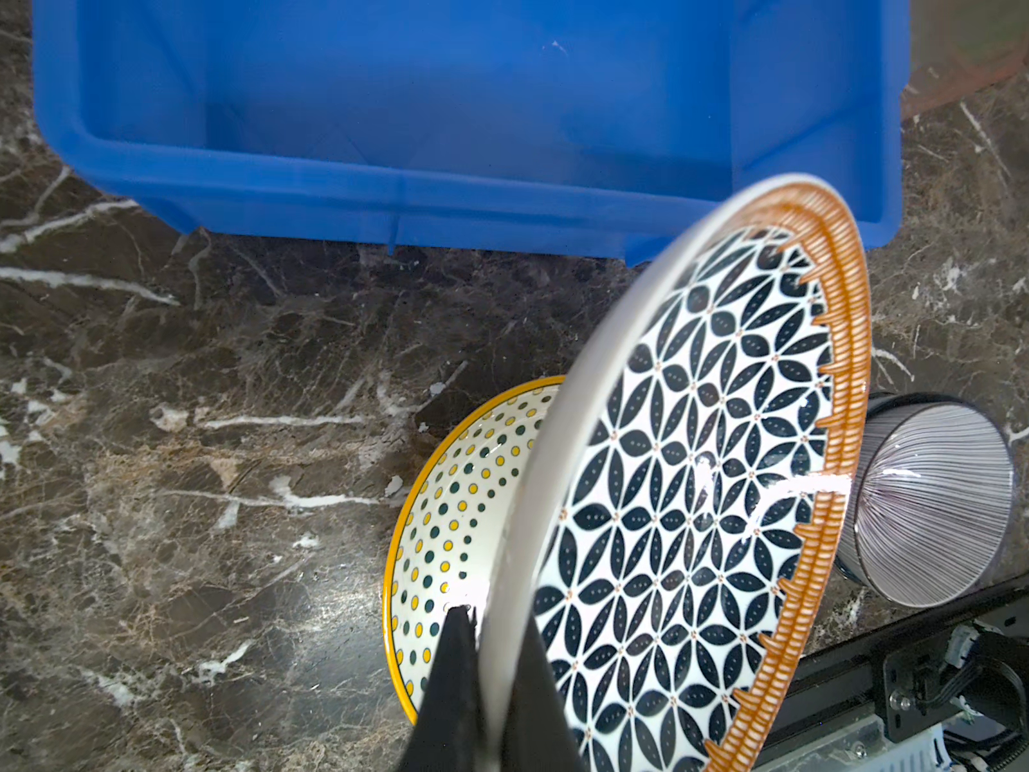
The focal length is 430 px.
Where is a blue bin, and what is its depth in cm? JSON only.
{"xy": [557, 127], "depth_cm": 27.1}
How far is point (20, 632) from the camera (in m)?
0.207
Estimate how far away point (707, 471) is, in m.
0.175
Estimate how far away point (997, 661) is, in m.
0.342
